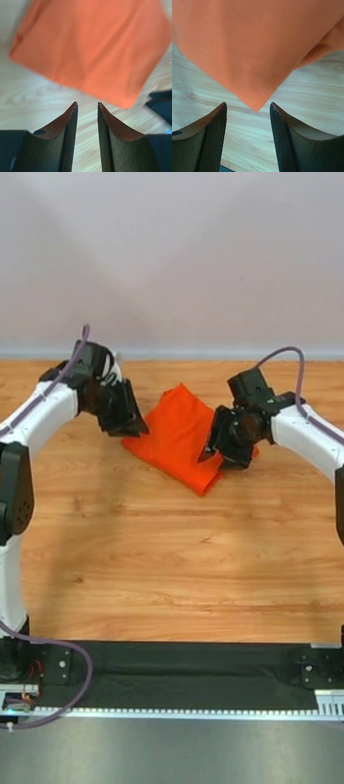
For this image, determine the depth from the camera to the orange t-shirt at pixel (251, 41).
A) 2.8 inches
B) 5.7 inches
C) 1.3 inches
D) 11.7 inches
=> B
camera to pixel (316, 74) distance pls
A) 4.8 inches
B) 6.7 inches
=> B
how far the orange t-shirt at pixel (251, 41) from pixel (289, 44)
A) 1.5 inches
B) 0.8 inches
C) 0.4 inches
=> A
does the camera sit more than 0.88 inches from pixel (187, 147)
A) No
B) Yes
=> B
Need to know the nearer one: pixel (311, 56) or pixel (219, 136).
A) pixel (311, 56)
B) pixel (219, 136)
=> B
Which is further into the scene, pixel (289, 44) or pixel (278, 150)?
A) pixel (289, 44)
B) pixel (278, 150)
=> A
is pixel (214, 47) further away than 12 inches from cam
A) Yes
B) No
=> B
